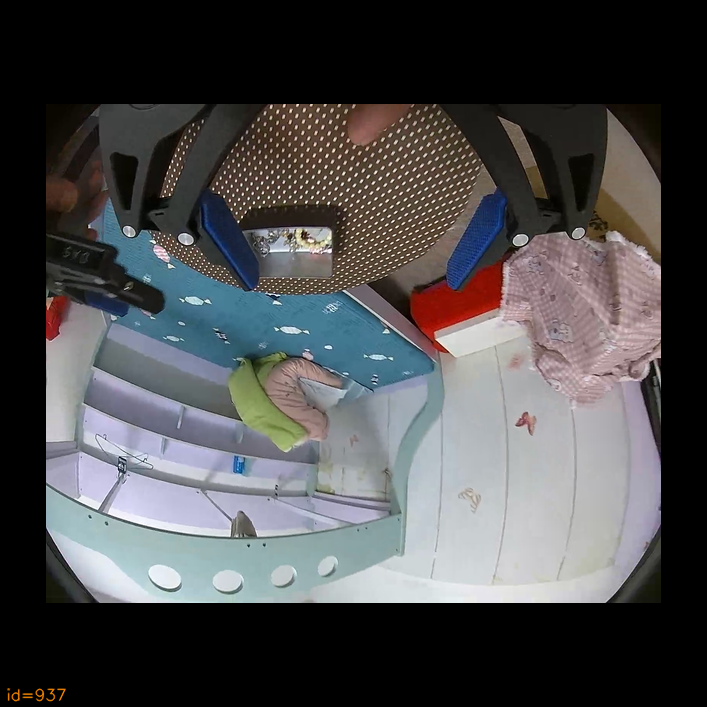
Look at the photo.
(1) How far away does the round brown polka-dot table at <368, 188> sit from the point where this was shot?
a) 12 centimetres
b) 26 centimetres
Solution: b) 26 centimetres
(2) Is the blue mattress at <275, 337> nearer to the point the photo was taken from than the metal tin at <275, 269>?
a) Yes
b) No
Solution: b) No
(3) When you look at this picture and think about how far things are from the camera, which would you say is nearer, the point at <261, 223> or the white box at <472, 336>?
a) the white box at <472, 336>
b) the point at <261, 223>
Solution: b) the point at <261, 223>
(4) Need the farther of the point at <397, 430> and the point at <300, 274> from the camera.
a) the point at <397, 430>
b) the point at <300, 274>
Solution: a) the point at <397, 430>
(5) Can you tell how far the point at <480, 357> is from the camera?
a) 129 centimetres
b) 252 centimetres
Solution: a) 129 centimetres
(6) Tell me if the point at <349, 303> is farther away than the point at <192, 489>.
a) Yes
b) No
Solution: b) No
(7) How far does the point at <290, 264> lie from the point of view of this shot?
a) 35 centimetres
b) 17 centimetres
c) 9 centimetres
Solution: a) 35 centimetres
